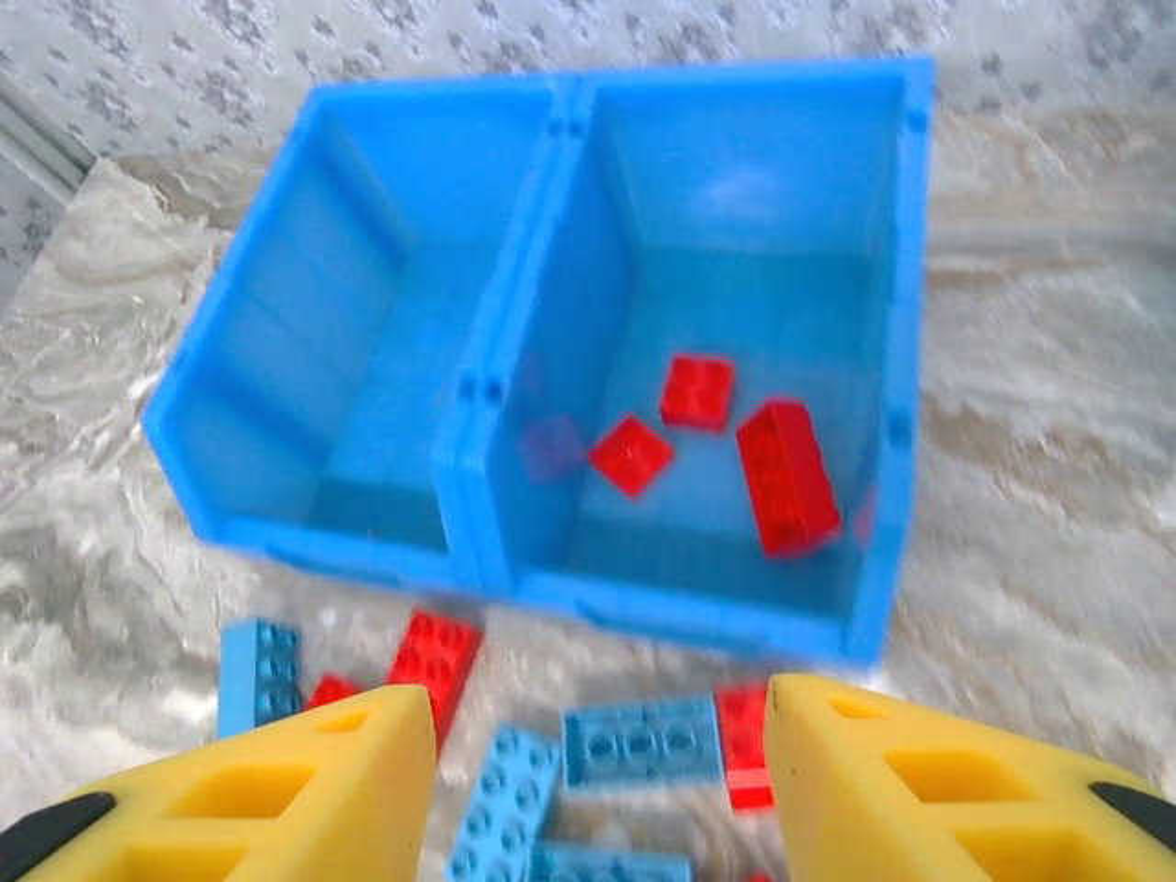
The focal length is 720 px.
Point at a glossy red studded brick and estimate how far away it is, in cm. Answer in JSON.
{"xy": [631, 454], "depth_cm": 35.5}
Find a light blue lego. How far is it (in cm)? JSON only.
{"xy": [511, 794], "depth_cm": 29.3}
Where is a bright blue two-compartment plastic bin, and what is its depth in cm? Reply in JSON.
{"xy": [471, 267], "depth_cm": 44.5}
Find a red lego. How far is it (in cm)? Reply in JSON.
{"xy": [794, 506], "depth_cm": 30.8}
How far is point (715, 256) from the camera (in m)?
0.404
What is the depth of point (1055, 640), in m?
0.289
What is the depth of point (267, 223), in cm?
34.7
